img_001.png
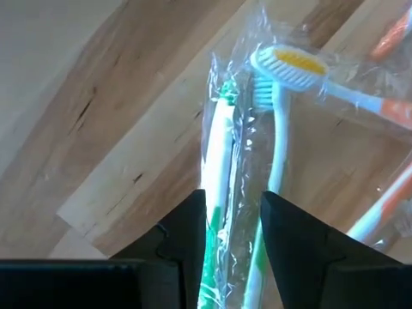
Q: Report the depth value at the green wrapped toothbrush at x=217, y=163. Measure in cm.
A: 12.9 centimetres
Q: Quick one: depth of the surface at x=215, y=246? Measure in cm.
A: 12.9 centimetres
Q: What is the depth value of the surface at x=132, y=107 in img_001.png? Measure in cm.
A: 13.5 centimetres
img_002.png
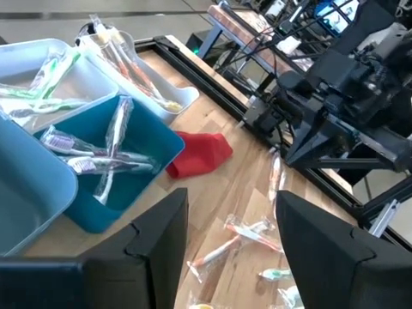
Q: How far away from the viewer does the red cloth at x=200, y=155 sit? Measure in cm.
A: 51.6 centimetres
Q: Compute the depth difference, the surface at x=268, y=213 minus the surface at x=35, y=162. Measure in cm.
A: 26.9 centimetres
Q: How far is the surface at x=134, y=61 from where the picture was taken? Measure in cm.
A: 51.5 centimetres
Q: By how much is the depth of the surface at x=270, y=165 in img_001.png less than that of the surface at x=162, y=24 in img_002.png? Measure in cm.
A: 324.4 centimetres
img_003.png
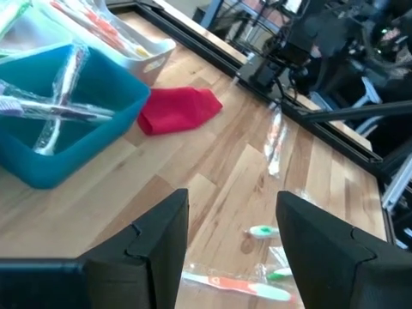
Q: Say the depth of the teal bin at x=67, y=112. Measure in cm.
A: 30.8 centimetres
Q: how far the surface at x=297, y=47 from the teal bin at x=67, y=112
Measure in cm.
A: 47.8 centimetres
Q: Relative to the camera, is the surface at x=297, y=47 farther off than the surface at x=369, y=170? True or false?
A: False
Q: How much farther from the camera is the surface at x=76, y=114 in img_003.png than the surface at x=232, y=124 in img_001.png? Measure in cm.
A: 18.9 centimetres
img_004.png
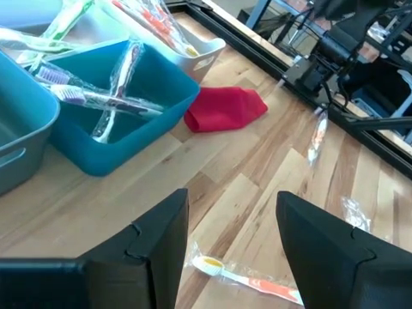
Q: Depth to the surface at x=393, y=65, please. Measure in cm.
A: 152.6 centimetres
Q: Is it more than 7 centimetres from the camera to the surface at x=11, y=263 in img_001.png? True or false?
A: False
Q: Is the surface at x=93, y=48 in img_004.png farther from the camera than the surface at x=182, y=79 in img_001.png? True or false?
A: True
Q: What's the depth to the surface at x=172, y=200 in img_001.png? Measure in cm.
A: 13.8 centimetres
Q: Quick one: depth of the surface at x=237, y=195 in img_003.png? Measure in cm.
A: 41.6 centimetres
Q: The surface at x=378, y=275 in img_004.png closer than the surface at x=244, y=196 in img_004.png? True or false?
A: True
